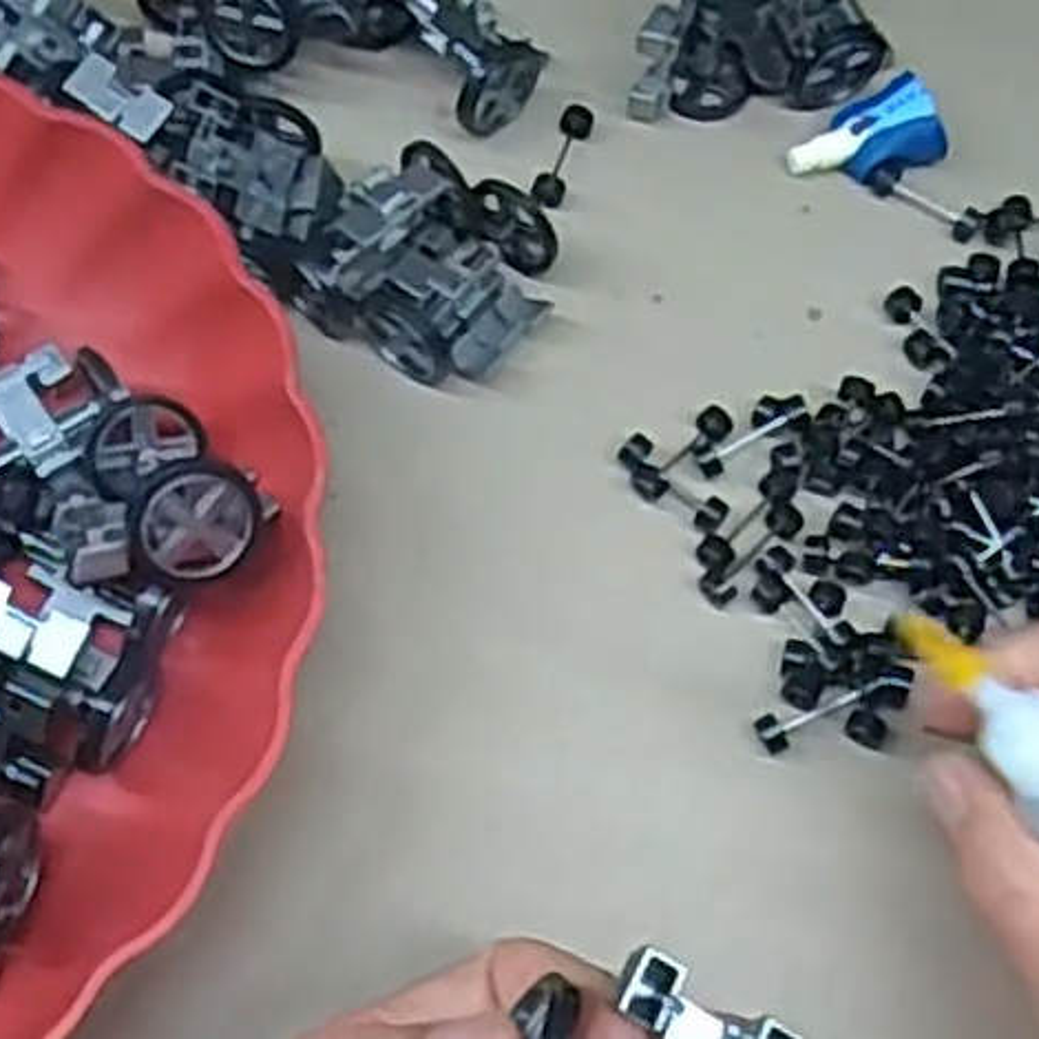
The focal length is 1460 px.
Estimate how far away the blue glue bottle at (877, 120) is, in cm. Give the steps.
Endpoints: (789, 173), (929, 89)
Real span ≈ 4.4 cm
Span in the image = √((929 - 789)² + (173 - 89)²) = 163 px
Depth = focal length · real span / span in the image = 1460 · 4.4 / 163 = 39.4 cm
